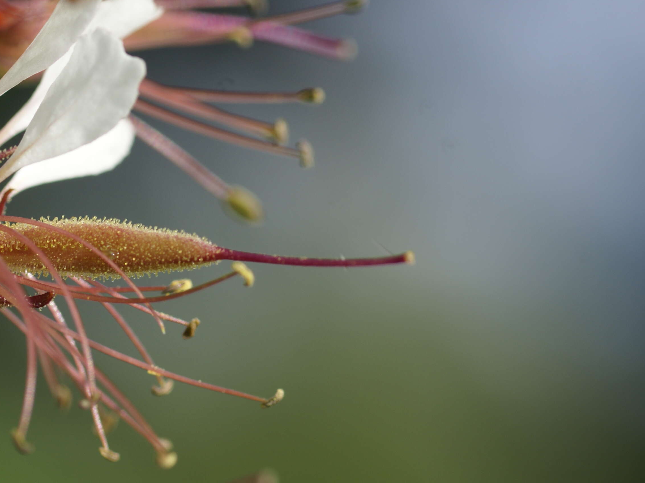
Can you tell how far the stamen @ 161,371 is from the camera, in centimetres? The depth is 5.0cm.
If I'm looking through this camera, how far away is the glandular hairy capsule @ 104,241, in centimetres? That's 4.6cm.
